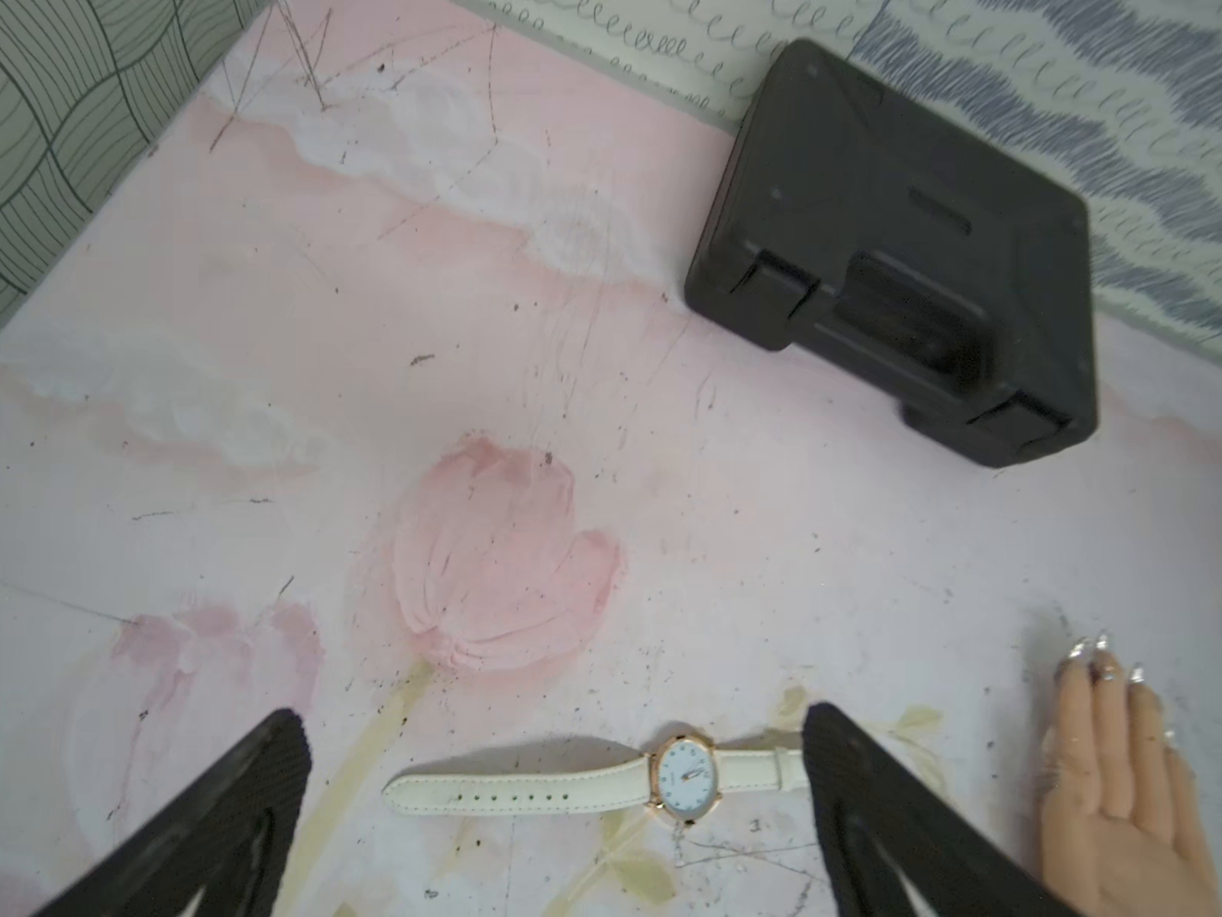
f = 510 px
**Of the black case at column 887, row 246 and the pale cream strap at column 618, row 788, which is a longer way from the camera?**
Farther: the black case

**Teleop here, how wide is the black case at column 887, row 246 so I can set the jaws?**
22.8 cm or so.

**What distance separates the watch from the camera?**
Somewhere near 23.4 cm.

